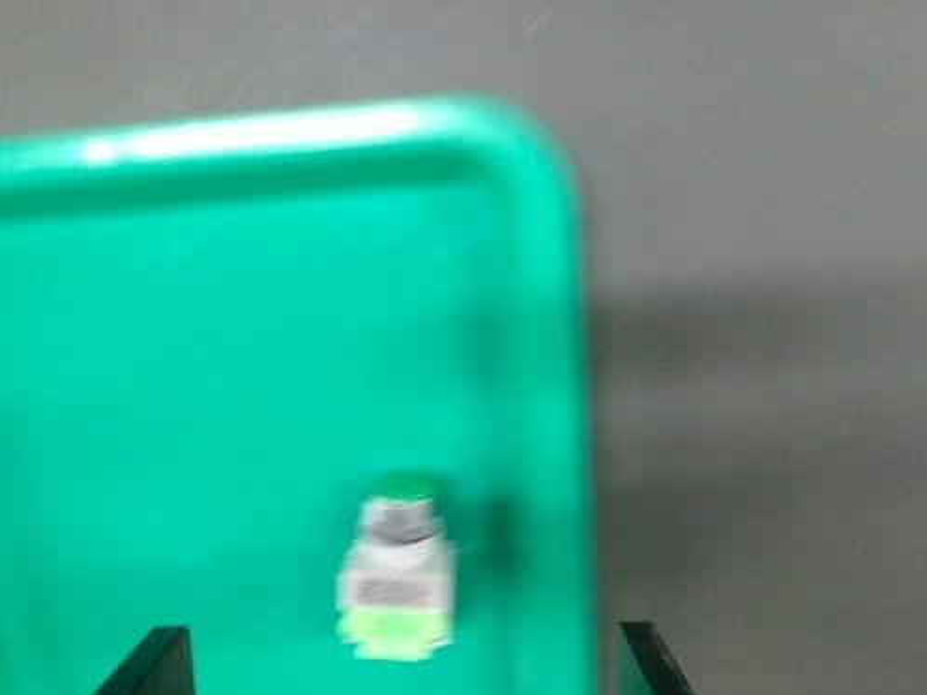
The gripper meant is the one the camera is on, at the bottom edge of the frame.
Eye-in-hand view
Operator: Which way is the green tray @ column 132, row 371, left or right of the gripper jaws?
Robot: left
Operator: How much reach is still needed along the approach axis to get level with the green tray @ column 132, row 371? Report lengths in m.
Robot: 0.113m
